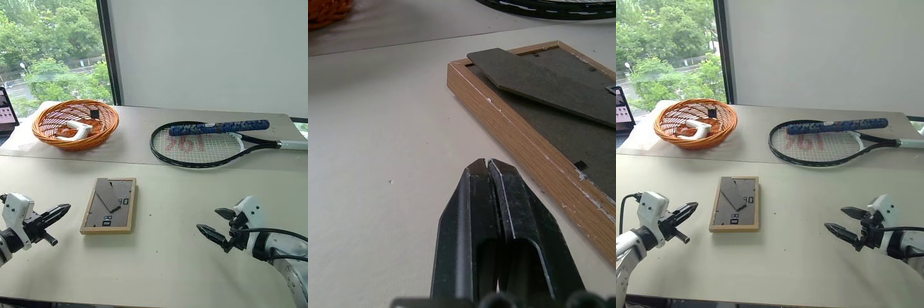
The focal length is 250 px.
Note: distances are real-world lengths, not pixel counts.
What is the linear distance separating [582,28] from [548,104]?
0.25 m

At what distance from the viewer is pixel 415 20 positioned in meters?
0.29

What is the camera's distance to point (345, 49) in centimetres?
24.6

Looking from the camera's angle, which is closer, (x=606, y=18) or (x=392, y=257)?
(x=392, y=257)

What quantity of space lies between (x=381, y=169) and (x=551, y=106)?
0.397ft

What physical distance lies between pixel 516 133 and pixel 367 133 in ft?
0.33

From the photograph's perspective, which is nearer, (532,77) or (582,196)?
(582,196)

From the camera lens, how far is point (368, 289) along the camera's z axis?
0.11m

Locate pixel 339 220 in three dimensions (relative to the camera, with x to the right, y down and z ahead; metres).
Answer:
(-0.063, 0.034, 0.129)

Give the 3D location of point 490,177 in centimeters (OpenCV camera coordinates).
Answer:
(0.9, 0.7, 7.8)

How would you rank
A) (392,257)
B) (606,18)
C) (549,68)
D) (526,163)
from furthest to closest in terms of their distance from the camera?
(606,18), (549,68), (526,163), (392,257)

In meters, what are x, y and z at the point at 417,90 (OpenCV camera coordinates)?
(-0.037, -0.053, 0.213)

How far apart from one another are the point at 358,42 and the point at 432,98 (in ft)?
0.38

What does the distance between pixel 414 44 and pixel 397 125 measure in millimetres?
128

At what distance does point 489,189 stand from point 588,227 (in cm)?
8.7

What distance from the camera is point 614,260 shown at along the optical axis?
12.1cm

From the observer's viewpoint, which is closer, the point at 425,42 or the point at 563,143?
the point at 563,143

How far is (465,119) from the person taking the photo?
0.19 m

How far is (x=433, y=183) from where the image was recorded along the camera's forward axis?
15.0 cm

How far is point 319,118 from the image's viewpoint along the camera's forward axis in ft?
0.60

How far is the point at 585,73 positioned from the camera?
0.725 feet

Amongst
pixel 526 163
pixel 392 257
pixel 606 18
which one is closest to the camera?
pixel 392 257

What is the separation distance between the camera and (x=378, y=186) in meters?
0.15
